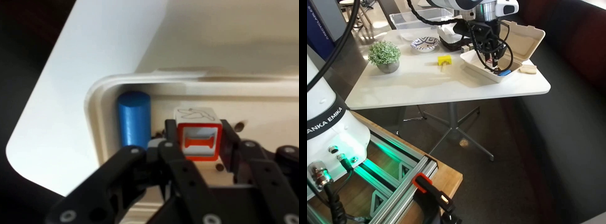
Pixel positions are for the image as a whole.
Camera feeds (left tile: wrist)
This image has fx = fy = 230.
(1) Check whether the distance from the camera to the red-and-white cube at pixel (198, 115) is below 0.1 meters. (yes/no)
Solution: No.
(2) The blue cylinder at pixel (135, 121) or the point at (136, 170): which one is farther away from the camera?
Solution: The blue cylinder at pixel (135, 121).
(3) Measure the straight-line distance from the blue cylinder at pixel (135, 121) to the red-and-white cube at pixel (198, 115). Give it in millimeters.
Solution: ~59 millimeters.
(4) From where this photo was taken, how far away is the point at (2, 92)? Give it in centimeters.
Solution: ~52.7 centimeters.
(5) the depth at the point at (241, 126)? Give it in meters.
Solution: ~0.223 meters.
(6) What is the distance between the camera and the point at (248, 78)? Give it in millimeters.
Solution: ~152 millimeters.
